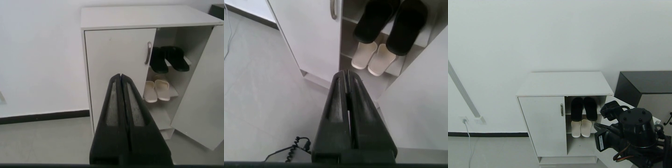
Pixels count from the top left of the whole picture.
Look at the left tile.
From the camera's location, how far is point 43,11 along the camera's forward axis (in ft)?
1.992

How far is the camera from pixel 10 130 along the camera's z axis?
0.934 m

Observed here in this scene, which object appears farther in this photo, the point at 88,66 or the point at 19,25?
the point at 19,25

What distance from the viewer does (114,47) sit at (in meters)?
0.473

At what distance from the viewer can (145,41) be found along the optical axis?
48.2 centimetres

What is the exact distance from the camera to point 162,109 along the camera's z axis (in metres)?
0.948

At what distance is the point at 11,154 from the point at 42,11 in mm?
781

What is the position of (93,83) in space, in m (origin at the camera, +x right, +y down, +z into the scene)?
(-0.066, -0.001, 0.544)

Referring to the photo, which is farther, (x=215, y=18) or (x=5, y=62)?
(x=5, y=62)

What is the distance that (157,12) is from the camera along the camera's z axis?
555 mm

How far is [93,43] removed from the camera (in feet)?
1.471

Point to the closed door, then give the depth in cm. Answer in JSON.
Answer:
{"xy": [115, 70], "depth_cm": 52.8}

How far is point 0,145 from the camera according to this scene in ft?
2.841

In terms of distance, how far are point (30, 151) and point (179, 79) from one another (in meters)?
0.899

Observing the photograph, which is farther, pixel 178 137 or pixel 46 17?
pixel 178 137

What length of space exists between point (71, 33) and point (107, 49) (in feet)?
0.964

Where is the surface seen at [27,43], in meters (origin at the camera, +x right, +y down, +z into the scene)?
(-0.378, -0.182, 0.676)

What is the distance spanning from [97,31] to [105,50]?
0.067m
